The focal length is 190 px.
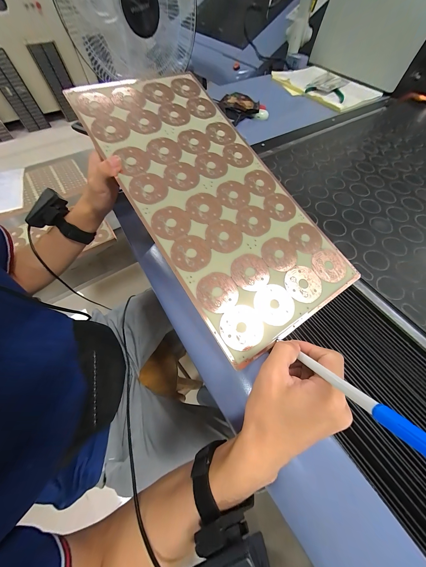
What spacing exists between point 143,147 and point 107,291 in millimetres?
1116

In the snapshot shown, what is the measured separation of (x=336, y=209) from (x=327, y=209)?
0.020 m

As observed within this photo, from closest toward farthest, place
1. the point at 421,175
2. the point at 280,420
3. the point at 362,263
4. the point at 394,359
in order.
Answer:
the point at 280,420, the point at 394,359, the point at 362,263, the point at 421,175

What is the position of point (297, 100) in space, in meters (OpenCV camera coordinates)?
(0.287, -0.624, 0.637)

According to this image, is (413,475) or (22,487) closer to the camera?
(22,487)

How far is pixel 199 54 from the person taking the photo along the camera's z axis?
1381 mm

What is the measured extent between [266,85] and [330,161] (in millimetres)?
442

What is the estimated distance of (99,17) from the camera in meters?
0.577

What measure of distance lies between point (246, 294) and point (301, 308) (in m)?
0.082

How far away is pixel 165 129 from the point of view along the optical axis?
1.066 feet

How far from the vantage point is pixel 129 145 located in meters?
0.304

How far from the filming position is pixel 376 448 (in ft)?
0.656

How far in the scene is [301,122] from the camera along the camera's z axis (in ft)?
1.753

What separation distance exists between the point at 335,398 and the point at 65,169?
121.4 centimetres

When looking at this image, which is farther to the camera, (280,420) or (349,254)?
(349,254)

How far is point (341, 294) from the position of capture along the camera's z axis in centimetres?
28.5

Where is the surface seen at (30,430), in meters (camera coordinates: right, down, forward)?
(-0.187, 0.150, 0.191)

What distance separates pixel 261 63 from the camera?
0.989m

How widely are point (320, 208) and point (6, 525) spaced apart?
1.823ft

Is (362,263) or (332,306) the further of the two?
(362,263)

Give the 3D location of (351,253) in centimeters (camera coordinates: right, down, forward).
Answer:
(24.1, -5.2, 32.5)

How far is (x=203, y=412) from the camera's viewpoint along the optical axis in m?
0.427

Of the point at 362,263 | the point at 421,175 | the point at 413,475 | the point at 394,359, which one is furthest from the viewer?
the point at 421,175
